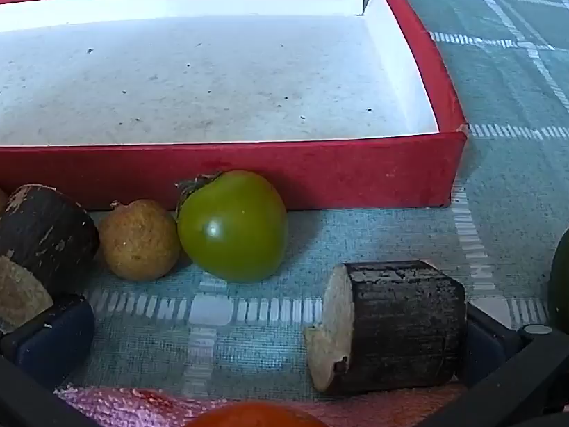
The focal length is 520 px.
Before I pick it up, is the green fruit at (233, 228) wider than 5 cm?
nope
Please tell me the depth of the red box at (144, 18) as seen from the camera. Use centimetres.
approx. 31.8 cm
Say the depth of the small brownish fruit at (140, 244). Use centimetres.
approx. 15.4 cm
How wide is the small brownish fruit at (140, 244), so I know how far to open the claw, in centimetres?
approx. 2.5 cm
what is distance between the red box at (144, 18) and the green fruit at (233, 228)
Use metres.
approx. 0.214 m
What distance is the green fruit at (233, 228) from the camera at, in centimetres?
approx. 15.1 cm
